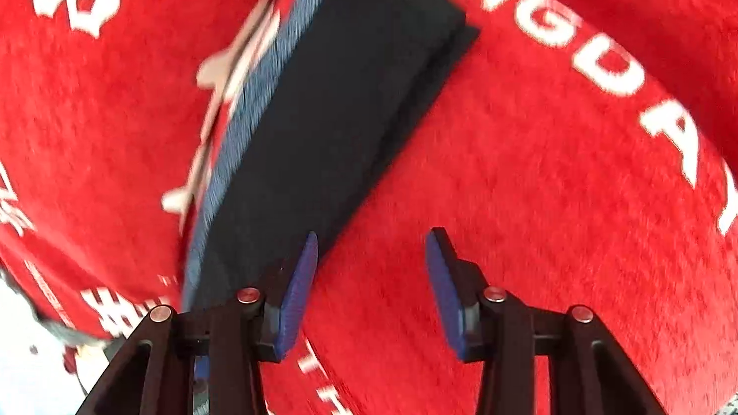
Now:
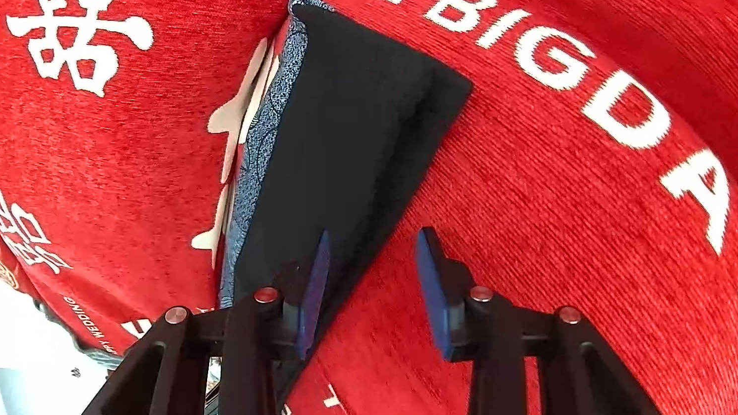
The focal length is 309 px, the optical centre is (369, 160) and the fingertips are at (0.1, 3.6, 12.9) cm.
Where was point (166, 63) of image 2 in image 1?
[168, 6]
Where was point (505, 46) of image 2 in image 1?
[507, 7]
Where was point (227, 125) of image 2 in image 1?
[215, 77]
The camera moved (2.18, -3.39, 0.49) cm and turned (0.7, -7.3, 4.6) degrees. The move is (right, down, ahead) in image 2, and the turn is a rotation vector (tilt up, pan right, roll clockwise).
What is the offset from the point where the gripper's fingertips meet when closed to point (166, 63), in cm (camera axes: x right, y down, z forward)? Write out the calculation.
Same point in image 1: (168, 6)
Lens distortion: too large to triangulate
Estimated depth ≈ 22.7 cm
Right of the camera ≈ -18.6 cm
Down from the camera ≈ -8.9 cm
From the fingertips = (right, down, depth) − fingertips = (-18.6, -8.9, 22.7) − (0.1, 3.6, 12.9) = (-18.7, -12.5, 9.8) cm
Is that point where the fingertips would close? no
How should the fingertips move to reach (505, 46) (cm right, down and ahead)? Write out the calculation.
Same point in image 1: (507, 7)
Lens distortion: too large to triangulate
Estimated depth ≈ 12.5 cm
Right of the camera ≈ 6.2 cm
Down from the camera ≈ -5.2 cm
From the fingertips = (right, down, depth) − fingertips = (6.2, -5.2, 12.5) − (0.1, 3.6, 12.9) = (6.1, -8.8, -0.4) cm
Is that point where the fingertips would close? no
